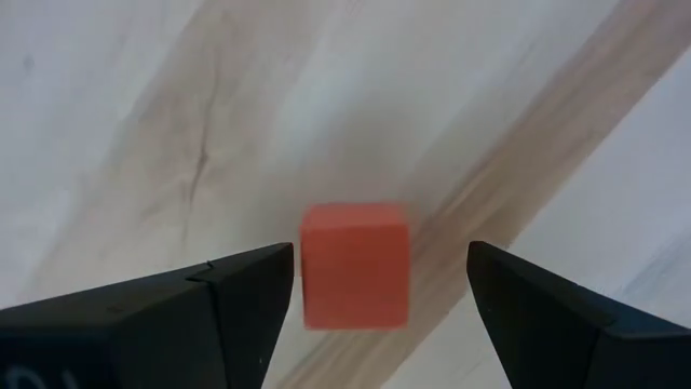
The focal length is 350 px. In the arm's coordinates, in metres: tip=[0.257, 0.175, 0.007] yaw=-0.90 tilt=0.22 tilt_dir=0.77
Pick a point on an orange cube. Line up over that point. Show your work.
Orange cube: at (354, 265)
Spot straight below the gripper: (381, 258)
Offset right in the image ~ -0.009 m
Offset up in the image ~ 0.002 m
Image right, in the arm's axes = (cos(yaw), sin(yaw)) = (cos(-0.90), sin(-0.90)) = (0.622, -0.783)
Image up, in the arm's axes = (-sin(yaw), cos(yaw)) = (0.783, 0.622)
Move = offset right * image right + offset up * image up = -0.009 * (0.622, -0.783) + 0.002 * (0.783, 0.622) = (-0.004, 0.008) m
Target = tip + move = (0.257, 0.175) + (-0.004, 0.008) = (0.253, 0.183) m
Length of the move = sqrt((-0.004)**2 + 0.008**2) = 0.009 m
Lined up already (within 0.02 m)? 0.009 < 0.02, so yes
